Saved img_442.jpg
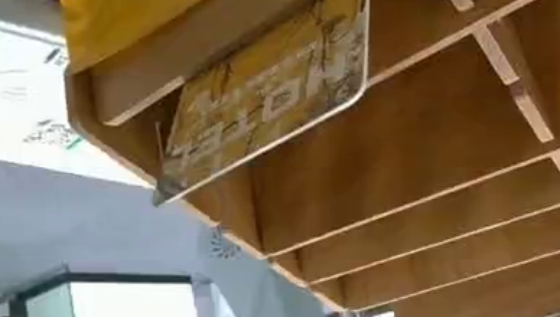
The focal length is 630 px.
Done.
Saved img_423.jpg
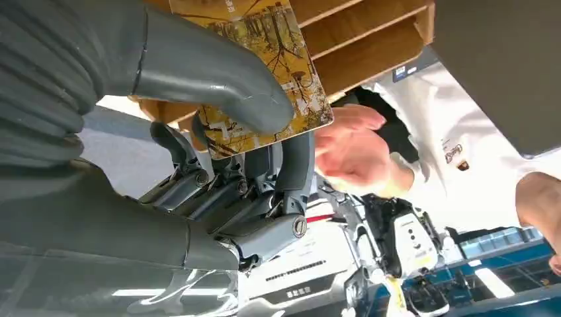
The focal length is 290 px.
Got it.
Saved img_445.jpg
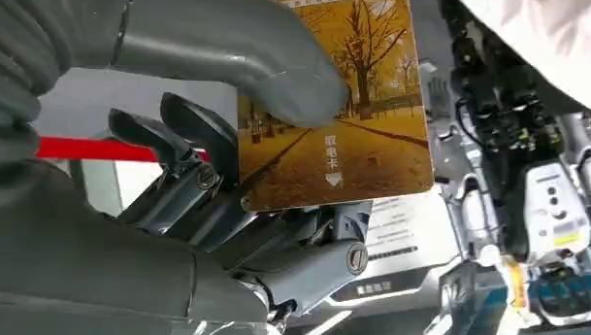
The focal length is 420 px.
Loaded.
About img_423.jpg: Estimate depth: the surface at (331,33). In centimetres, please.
About 19.2 centimeters

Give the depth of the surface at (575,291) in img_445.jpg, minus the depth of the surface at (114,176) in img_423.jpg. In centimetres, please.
-78.7 centimeters

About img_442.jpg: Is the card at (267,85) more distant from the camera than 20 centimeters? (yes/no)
No

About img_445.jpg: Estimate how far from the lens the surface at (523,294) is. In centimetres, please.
About 162.9 centimeters

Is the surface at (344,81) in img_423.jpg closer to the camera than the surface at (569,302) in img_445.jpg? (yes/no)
Yes

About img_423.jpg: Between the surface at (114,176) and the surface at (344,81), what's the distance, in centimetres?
About 265.3 centimeters

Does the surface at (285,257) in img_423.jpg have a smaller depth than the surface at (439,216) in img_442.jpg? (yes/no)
No

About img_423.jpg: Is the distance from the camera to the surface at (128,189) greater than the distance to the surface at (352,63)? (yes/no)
Yes

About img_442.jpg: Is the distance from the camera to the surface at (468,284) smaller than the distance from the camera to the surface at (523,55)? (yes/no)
No

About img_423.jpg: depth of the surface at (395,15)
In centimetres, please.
About 18.0 centimeters

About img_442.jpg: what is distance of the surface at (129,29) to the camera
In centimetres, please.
About 16.9 centimeters

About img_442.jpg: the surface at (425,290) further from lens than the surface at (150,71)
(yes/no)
Yes

